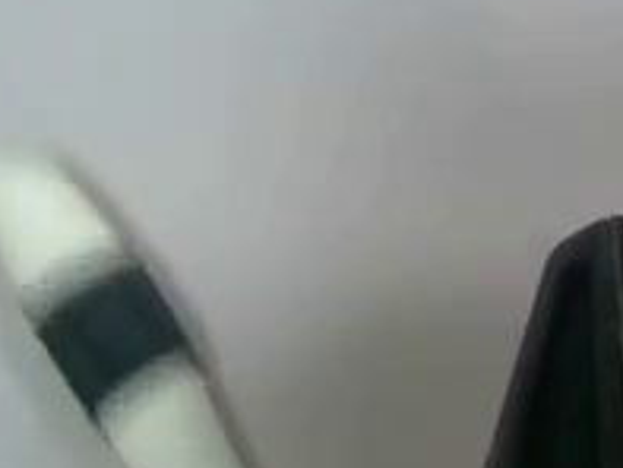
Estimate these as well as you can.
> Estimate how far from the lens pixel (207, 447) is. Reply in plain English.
Around 20.4 cm.
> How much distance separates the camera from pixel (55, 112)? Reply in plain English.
It's roughly 24.2 cm from the lens.
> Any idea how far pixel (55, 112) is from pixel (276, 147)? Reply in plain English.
Roughly 4.6 cm in a straight line.
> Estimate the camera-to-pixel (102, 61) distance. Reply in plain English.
I'd estimate 24.7 cm.
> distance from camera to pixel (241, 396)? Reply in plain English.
It's 21.8 cm away.
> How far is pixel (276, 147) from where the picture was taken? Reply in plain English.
Close to 23.8 cm.
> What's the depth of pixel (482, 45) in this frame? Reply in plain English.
Roughly 24.7 cm from the viewpoint.
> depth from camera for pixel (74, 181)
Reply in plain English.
Around 23.6 cm.
